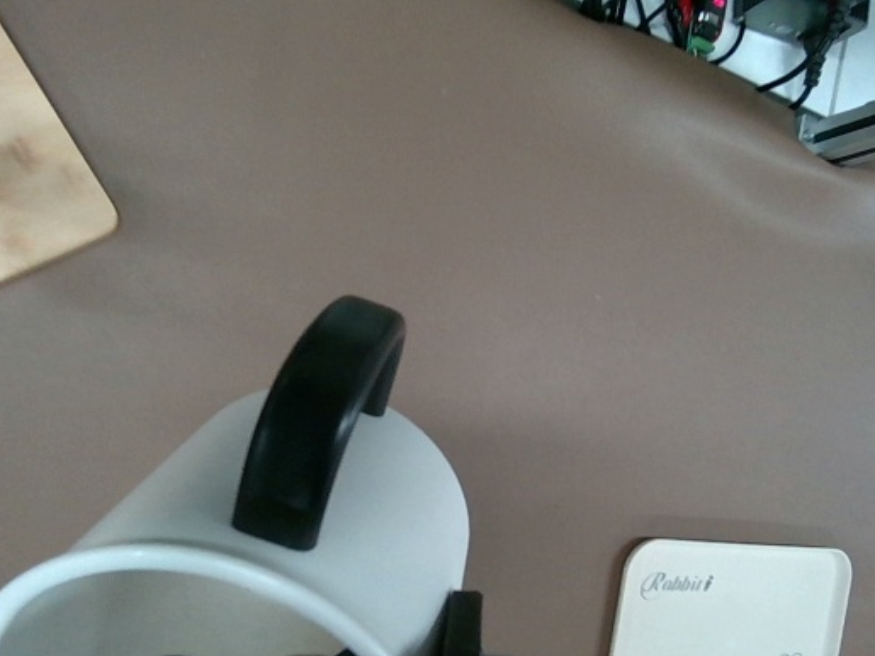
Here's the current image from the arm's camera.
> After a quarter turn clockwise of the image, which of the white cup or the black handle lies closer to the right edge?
the black handle
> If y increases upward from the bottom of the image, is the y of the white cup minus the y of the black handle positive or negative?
negative
